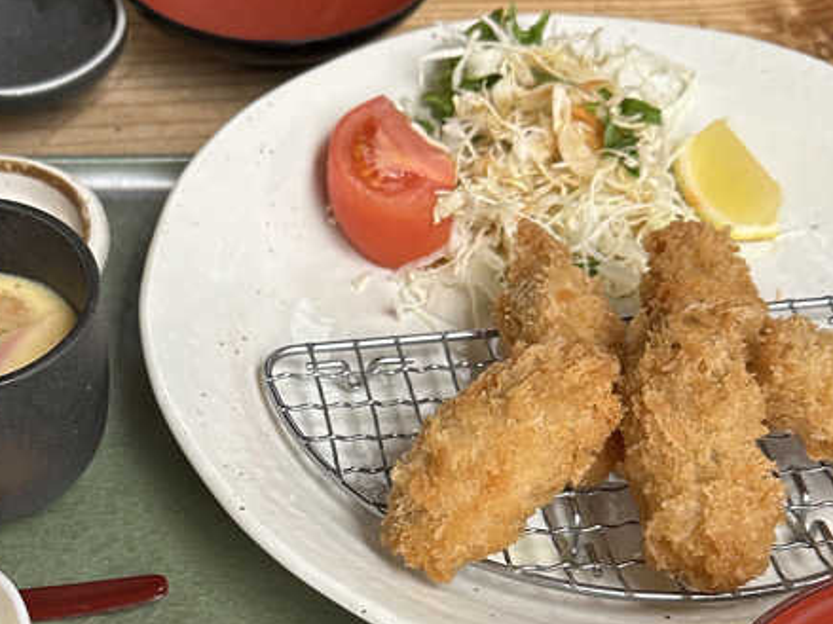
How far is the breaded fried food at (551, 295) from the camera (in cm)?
41.5
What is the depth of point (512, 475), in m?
0.369
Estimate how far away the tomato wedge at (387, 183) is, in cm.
46.6
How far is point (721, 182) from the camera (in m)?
0.474
